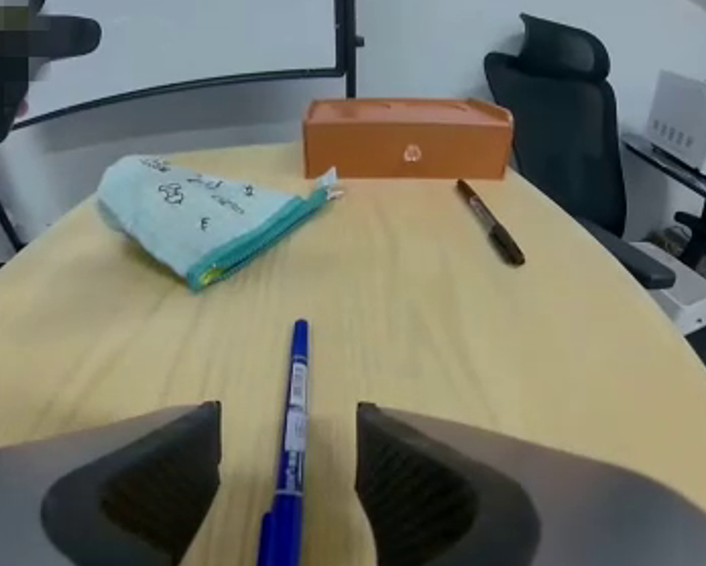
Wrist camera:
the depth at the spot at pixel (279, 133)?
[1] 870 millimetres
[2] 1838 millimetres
[1] 870 millimetres
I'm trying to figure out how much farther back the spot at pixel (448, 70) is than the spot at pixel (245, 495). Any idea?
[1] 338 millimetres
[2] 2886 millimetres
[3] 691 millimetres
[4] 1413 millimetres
[3] 691 millimetres
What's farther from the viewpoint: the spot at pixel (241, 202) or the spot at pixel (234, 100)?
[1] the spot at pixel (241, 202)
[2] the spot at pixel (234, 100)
[2] the spot at pixel (234, 100)
